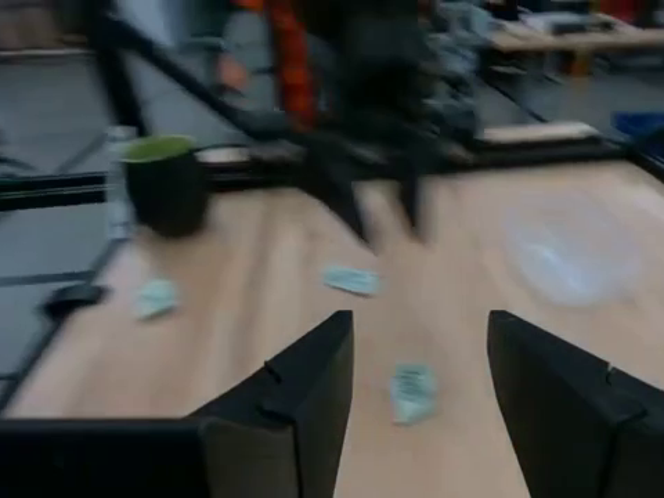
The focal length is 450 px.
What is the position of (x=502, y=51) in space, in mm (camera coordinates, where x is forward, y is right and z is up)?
(2073, 822, 947)

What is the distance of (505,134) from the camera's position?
0.740 m

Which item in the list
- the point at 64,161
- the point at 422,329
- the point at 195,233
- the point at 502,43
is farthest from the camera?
the point at 64,161

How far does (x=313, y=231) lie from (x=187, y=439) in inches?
20.52

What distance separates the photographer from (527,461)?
80 millimetres

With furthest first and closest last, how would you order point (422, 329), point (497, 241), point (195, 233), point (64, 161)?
point (64, 161)
point (195, 233)
point (497, 241)
point (422, 329)

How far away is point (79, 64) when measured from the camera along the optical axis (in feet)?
18.266

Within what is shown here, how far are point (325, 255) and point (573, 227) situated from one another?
29.4cm

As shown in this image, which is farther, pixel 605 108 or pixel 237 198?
pixel 605 108

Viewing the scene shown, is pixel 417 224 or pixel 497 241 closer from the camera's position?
pixel 417 224

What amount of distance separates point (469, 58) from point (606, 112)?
1.797 m

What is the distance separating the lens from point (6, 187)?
684 mm

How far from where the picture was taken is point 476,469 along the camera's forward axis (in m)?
0.279

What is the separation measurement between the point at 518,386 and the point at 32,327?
2.056 metres

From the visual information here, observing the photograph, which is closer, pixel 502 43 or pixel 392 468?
pixel 392 468

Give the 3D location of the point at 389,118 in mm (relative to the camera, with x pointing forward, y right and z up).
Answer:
(312, 41, 92)

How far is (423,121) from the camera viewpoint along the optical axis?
31.3cm

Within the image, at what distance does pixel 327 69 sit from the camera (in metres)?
0.317

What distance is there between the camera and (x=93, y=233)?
2.388 metres

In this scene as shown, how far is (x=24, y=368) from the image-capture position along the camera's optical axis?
15.91 inches

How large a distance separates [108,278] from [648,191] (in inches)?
26.75

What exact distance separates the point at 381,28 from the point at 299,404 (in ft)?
0.872

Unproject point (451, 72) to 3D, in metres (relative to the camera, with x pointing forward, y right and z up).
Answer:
(2.062, 0.566, 0.831)
